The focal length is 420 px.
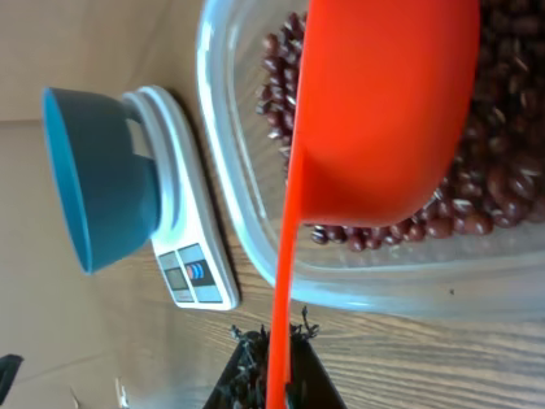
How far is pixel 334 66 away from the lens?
0.089 m

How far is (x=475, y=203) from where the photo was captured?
0.115 metres

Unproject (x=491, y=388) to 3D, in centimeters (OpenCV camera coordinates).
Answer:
(9.0, 7.5, 16.9)

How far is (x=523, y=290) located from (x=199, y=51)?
267 mm

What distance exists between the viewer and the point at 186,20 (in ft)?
1.131

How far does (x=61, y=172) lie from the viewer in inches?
17.44

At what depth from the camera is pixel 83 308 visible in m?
1.086

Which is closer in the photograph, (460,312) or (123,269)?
(460,312)

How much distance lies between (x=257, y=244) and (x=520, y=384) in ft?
0.592

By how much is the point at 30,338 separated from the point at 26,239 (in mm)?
234

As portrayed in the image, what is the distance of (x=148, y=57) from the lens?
43.8cm

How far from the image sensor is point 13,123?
1.017m

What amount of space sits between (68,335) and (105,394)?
18.1cm

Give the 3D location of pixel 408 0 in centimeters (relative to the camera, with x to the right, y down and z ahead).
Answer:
(2.9, -4.3, 8.7)

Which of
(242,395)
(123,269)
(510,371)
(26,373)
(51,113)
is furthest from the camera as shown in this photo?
(26,373)

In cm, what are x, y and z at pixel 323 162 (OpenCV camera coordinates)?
(1.1, -0.9, 9.2)

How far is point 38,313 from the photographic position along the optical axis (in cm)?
103.0

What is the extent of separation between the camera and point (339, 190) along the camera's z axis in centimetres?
9.6

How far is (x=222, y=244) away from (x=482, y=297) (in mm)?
229

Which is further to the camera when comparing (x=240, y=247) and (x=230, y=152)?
(x=240, y=247)

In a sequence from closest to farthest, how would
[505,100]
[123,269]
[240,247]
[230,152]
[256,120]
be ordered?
[505,100]
[256,120]
[230,152]
[240,247]
[123,269]

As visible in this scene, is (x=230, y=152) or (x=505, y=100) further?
(x=230, y=152)

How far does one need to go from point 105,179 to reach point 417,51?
0.278m
